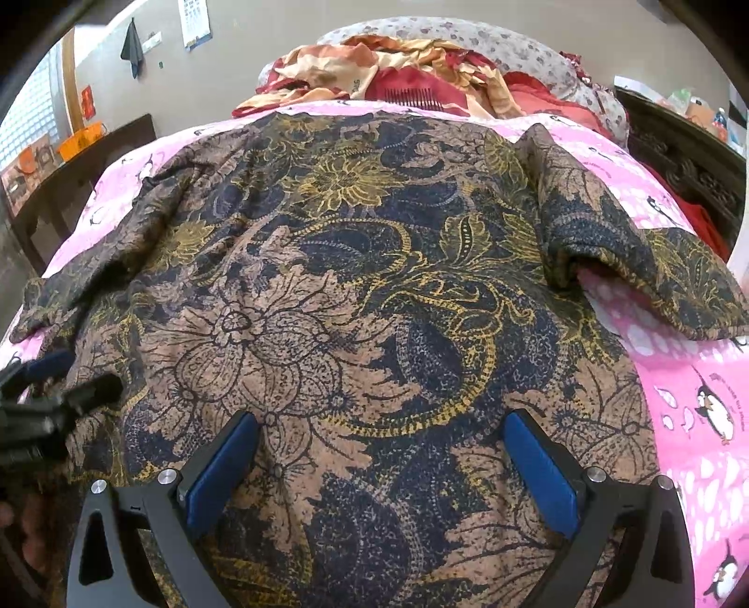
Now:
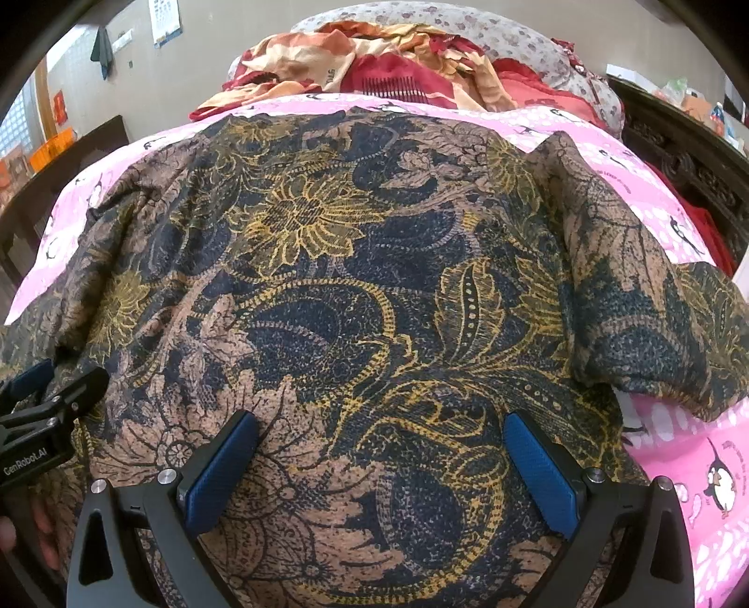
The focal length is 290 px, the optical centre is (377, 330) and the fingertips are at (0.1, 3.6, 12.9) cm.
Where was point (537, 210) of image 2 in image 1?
[525, 187]
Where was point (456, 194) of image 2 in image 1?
[458, 171]
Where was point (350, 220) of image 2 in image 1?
[379, 185]
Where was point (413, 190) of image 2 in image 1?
[426, 169]
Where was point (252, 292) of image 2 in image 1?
[304, 226]
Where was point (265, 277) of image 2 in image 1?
[314, 217]
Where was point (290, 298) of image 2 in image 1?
[334, 228]
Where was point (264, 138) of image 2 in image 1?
[309, 130]
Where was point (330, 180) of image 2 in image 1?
[363, 160]
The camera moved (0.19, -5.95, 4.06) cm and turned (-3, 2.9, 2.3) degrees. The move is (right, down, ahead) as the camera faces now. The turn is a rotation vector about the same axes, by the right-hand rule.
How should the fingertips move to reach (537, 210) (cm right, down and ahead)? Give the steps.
Same point in image 1: (525, 187)
Lens distortion: too large to triangulate
Depth by eye ≈ 16.4 cm
Right of the camera ≈ 11.0 cm
Down from the camera ≈ -8.2 cm
Offset = (right, down, depth) - fingertips = (11.0, -8.2, 16.4) - (0.1, 3.6, 12.9) = (10.9, -11.8, 3.5) cm
Between the fingers? no
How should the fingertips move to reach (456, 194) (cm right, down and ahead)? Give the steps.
Same point in image 1: (458, 171)
Lens distortion: too large to triangulate
Depth by eye ≈ 16.3 cm
Right of the camera ≈ 5.0 cm
Down from the camera ≈ -8.6 cm
Offset = (right, down, depth) - fingertips = (5.0, -8.6, 16.3) - (0.1, 3.6, 12.9) = (4.9, -12.2, 3.4) cm
Between the fingers? no
